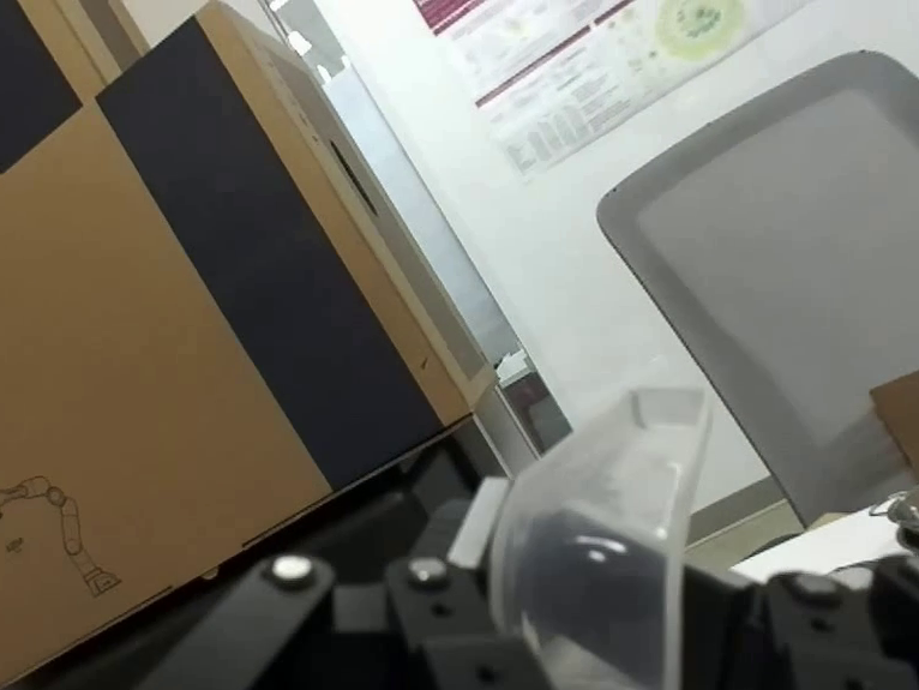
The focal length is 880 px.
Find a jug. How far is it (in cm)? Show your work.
Pixel: (596, 600)
Endpoints: (492, 543), (684, 563)
Size in pixels = sqrt((684 - 492)**2 + (563 - 543)**2) = 193 px
True size ~ 3.0 cm
Depth = focal length * true size / size in pixels = 880 * 3.0 / 193 = 13.7 cm
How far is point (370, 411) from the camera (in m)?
1.012
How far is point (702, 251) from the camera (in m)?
1.108
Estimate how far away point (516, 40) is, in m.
3.399
